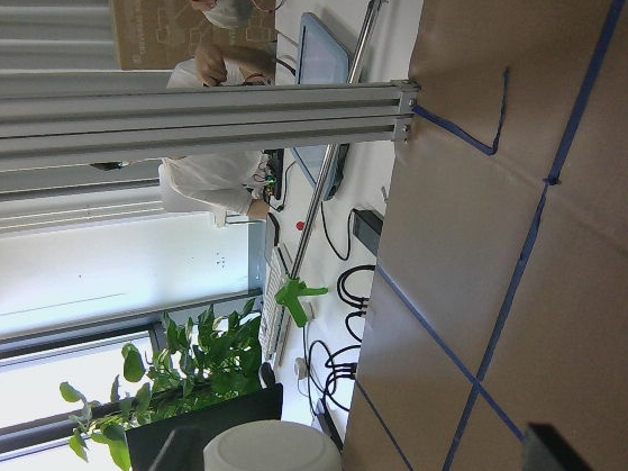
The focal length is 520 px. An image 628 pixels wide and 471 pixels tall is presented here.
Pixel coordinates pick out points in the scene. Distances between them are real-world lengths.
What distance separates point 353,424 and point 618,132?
694 millimetres

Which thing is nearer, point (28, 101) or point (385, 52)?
point (28, 101)

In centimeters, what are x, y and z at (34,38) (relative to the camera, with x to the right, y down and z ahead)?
(-151.7, -106.6, 287.1)

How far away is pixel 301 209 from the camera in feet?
3.904

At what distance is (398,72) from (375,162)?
15.2 centimetres

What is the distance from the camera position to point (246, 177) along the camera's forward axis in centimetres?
172.4

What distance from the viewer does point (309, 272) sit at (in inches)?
47.92

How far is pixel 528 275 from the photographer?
1.580 feet

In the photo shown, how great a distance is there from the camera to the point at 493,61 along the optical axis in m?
0.486

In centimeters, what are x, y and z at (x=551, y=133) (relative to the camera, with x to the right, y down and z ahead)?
(19.8, -8.5, 43.6)

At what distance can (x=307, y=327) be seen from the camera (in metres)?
1.278

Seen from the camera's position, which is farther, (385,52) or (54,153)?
(385,52)

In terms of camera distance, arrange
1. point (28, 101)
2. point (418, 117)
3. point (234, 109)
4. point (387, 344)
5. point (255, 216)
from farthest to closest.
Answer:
point (255, 216)
point (387, 344)
point (418, 117)
point (234, 109)
point (28, 101)

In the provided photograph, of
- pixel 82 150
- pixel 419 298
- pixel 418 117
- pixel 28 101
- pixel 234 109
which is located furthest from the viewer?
pixel 419 298

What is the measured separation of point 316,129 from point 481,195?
18.6cm

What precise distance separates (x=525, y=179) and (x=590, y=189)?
6.8 cm

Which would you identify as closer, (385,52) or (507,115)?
(507,115)

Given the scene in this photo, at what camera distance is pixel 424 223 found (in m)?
0.626

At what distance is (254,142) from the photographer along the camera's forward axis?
0.544m

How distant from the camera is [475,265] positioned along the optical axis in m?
0.550

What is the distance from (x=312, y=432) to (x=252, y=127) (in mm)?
356

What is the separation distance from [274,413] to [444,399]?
56.8 cm

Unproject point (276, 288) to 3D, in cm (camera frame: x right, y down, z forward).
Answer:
(-9.8, 14.0, 138.4)
